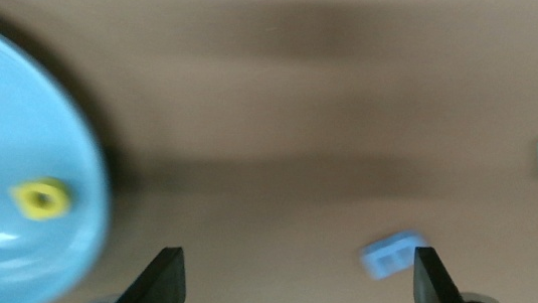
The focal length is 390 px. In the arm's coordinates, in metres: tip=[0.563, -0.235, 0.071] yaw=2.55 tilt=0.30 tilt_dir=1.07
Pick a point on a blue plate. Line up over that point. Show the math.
Blue plate: at (46, 113)
Spot straight below the gripper: (303, 162)
Error right in the picture ≈ -0.138 m
Error up in the picture ≈ 0.040 m
Picture right, in the arm's axes = (cos(yaw), sin(yaw)) = (cos(2.55), sin(2.55)) = (-0.830, 0.558)
Picture up, in the arm's axes = (-sin(yaw), cos(yaw)) = (-0.558, -0.830)
Move = error right × picture right + error up × picture up = -0.138 × (-0.830, 0.558) + 0.040 × (-0.558, -0.830) = (0.092, -0.110) m
Goal = tip + move = (0.563, -0.235) + (0.092, -0.110) = (0.655, -0.345) m
Distance to move = √(0.092² + (-0.110)²) = 0.143 m
Lined up to begin with (within 0.02 m)? 0.143 ≥ 0.02, so no
